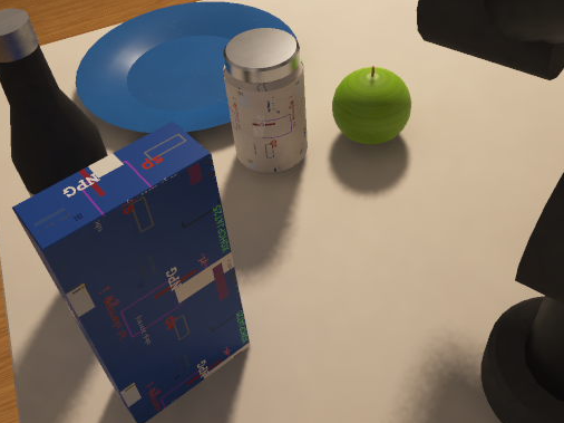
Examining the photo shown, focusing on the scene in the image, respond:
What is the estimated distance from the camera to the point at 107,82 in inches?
26.72

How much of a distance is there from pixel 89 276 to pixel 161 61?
451 mm

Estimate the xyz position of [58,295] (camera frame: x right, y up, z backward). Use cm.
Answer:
(-18.2, -6.8, -50.1)

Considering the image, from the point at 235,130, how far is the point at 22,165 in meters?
0.207

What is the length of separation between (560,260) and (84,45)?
24.86 inches

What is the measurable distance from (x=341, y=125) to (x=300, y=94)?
0.204 feet

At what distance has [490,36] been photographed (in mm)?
372

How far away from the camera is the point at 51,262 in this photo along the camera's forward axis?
0.288 meters

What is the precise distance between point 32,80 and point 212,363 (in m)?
0.222

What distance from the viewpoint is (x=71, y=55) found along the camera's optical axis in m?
0.740

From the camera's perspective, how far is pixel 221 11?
75.3 centimetres

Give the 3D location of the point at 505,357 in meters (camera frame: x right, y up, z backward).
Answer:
(0.142, -0.093, -0.402)

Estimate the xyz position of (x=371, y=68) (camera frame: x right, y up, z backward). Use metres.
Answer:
(0.080, 0.127, -0.551)

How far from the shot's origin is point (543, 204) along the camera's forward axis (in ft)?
1.743

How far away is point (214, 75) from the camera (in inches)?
26.91

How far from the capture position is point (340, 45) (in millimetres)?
713

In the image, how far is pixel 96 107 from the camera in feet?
2.090
